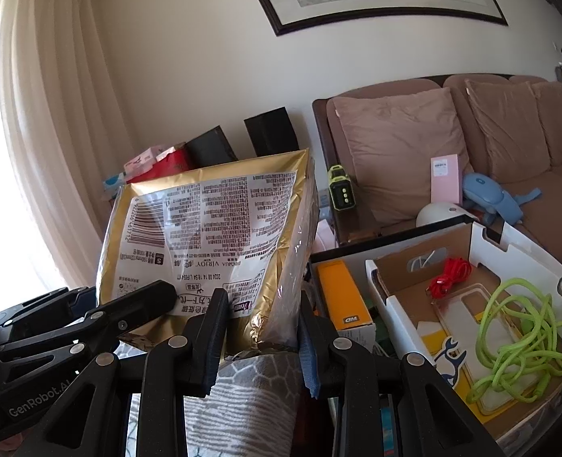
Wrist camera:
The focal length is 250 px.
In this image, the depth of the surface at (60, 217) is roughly 0.579 m.
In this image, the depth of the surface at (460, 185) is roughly 0.664 m.
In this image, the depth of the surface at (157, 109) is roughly 1.085 m.
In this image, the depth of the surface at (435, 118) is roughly 0.779 m.
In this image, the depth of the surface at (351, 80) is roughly 1.015 m.
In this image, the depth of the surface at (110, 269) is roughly 0.121 m.
